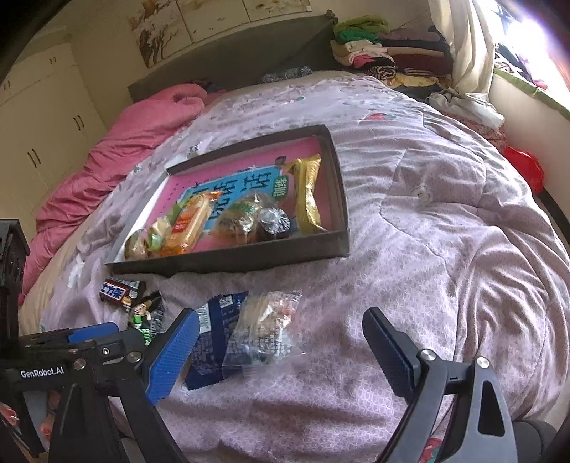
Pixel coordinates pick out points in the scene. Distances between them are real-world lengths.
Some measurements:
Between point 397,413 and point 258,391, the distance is 3.6 in.
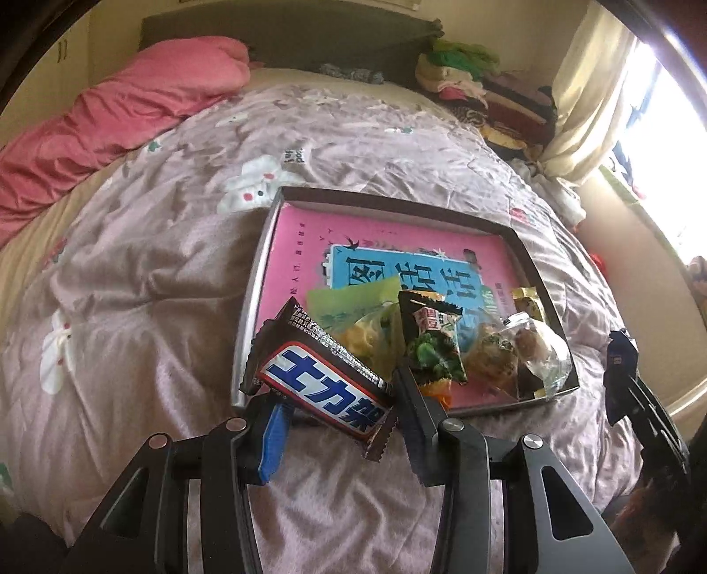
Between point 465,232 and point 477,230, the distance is 0.6 in.
